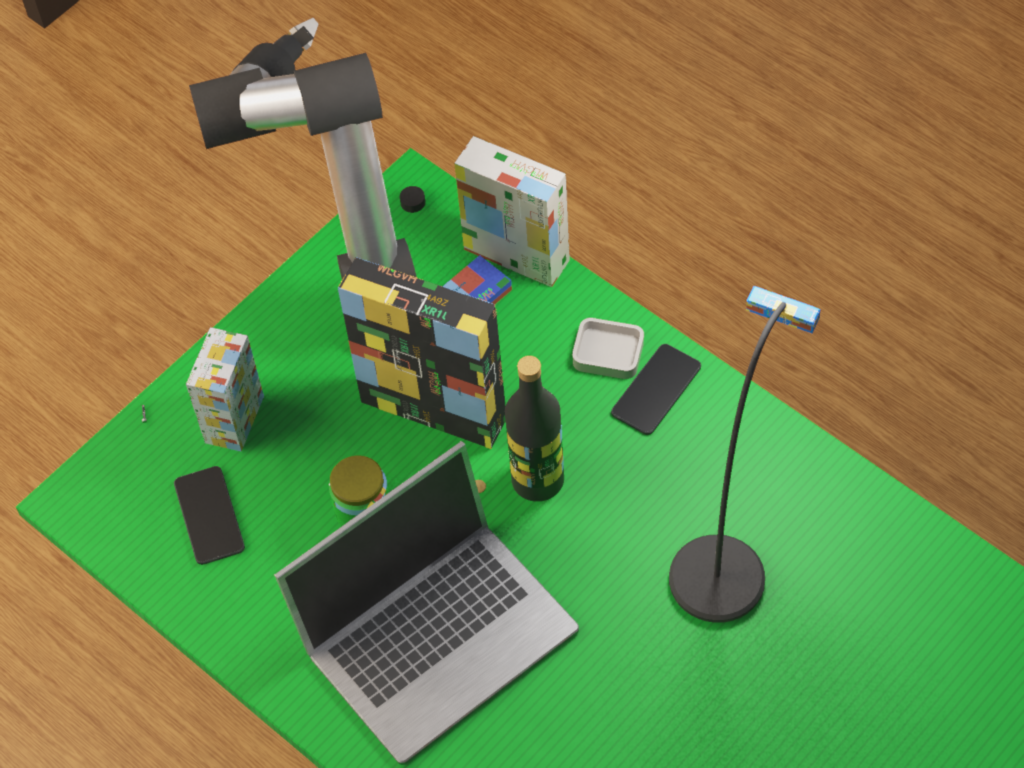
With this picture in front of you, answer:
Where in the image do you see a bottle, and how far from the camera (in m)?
(534,436), 3.032 m

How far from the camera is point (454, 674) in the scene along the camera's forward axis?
9.965 ft

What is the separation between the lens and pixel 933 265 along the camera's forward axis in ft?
14.317

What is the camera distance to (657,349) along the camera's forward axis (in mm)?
3303

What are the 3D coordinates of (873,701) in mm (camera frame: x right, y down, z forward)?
(483, 425, 3000)

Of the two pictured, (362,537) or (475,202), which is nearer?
(362,537)

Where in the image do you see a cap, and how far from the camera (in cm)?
[412, 199], 345.8 cm

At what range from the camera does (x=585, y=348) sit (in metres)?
3.315

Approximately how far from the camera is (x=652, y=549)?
123.49 inches

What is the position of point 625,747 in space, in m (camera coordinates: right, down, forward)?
(0.151, 0.483, 2.982)

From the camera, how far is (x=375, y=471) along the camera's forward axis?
311.5cm

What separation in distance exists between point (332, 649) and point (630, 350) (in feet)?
2.091

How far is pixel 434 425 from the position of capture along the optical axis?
3.249 m

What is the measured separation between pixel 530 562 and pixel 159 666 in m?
1.104

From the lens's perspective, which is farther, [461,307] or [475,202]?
[475,202]

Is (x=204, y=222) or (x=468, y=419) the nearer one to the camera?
(x=468, y=419)

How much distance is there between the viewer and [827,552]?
312.1cm

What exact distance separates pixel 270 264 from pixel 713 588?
1.641m

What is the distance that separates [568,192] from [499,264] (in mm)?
1122
